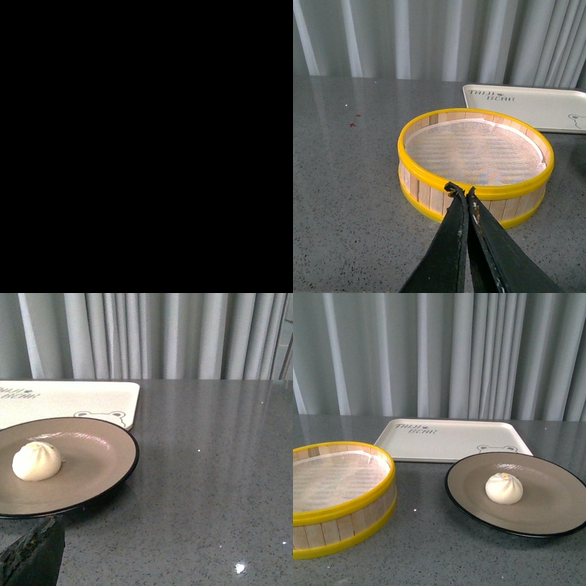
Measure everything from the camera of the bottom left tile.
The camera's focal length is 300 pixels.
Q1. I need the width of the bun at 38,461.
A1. 5.7 centimetres

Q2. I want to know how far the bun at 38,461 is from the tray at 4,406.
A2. 34.5 centimetres

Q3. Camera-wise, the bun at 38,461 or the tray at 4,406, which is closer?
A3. The bun

